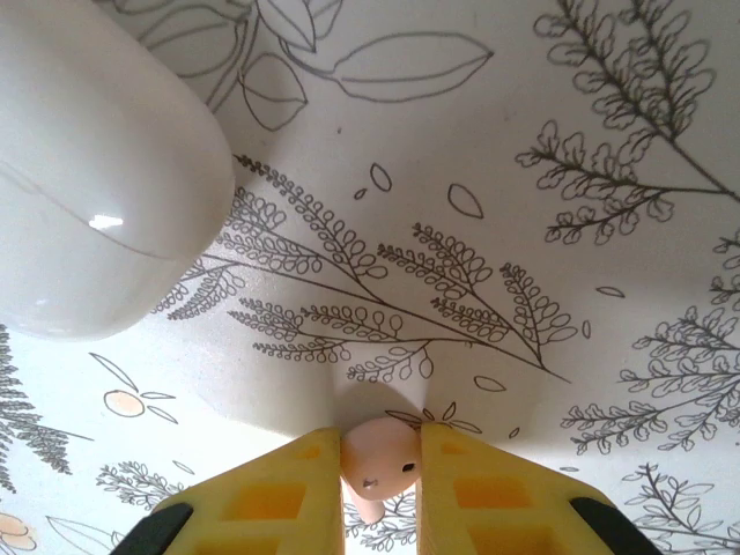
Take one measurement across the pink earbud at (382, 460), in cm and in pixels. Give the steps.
Actual size: about 1.6 cm
Opposite edges: (367, 422), (396, 494)
Size in the image = sqrt((396 - 367)^2 + (494 - 422)^2) = 78 px
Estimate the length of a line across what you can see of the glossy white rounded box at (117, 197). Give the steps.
Actual size: about 4.1 cm
Opposite edges: (117, 27), (117, 331)
Size in the image = 331 - 27 = 304 px
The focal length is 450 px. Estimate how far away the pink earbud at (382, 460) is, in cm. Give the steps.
Depth = focal length * actual size / size in the image = 450 * 1.6 / 78 = 9.2 cm
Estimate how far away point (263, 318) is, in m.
0.081
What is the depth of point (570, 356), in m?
0.081
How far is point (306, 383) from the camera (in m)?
0.088
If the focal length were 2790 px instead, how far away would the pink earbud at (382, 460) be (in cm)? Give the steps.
Depth = focal length * actual size / size in the image = 2790 * 1.6 / 78 = 57.2 cm
